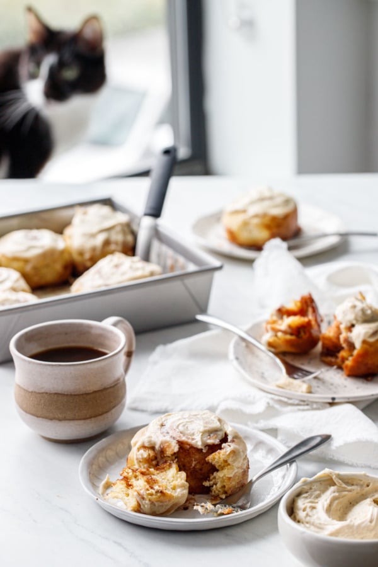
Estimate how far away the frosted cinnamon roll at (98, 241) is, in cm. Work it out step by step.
Edge pixels: (66, 244), (130, 220)
Physical size ≈ 7.2 cm
Size in the image = √((130 - 66)² + (244 - 220)²) = 68 px
Focal length ≈ 1400 px
Depth = focal length · physical size / size in the image = 1400 · 7.2 / 68 = 148.2 cm
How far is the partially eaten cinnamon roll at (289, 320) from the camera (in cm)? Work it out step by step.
Edge pixels: (302, 295), (302, 354)
Physical size ≈ 5.3 cm
Size in the image = 354 - 295 = 59 px
Depth = focal length · physical size / size in the image = 1400 · 5.3 / 59 = 125.8 cm
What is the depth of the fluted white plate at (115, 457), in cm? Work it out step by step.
Edge pixels: (79, 480), (297, 471)
Physical size ≈ 16.6 cm
Size in the image = √((297 - 79)² + (480 - 471)²) = 218 px
Depth = focal length · physical size / size in the image = 1400 · 16.6 / 218 = 106.6 cm
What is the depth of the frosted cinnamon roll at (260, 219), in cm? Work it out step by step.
Edge pixels: (222, 219), (297, 219)
Physical size ≈ 8.4 cm
Size in the image = 297 - 222 = 75 px
Depth = focal length · physical size / size in the image = 1400 · 8.4 / 75 = 156.8 cm
